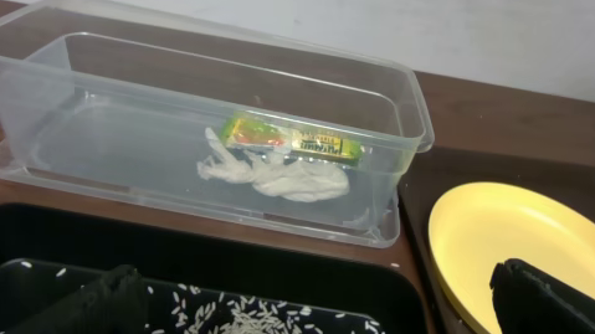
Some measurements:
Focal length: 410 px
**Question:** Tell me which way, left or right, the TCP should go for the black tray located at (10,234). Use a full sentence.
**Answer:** With respect to the fingers, the black tray located at (10,234) is located on the left.

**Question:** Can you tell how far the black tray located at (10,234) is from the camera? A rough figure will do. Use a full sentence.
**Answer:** Relative to the camera, the black tray located at (10,234) sits at a depth of 237 millimeters.

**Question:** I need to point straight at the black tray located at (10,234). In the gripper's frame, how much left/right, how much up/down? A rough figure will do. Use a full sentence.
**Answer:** To center the black tray located at (10,234) on the tool axis, the gripper moves 181 millimeters left and 82 millimeters down.

